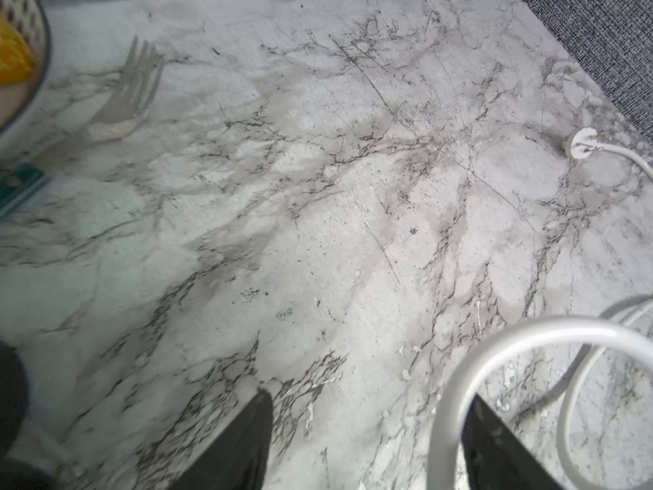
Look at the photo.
Question: Depth-wise, which is further back, point x=344, y=135 or point x=36, y=250?
Answer: Point x=344, y=135

Question: Which lies at a shorter distance from the camera: point x=54, y=207 or point x=107, y=421?
Answer: Point x=107, y=421

Question: Estimate depth: point x=150, y=233.
Answer: 7.2 in

Question: Has point x=327, y=264 got more than 5 in of space between it and the camera? Write 1 for yes and 0 for no.
Answer: 1

Question: What's the range from the camera to point x=118, y=29?
Answer: 9.2 in

Question: Between point x=327, y=264 and point x=150, y=233, what's the distance?
Answer: 4.4 in

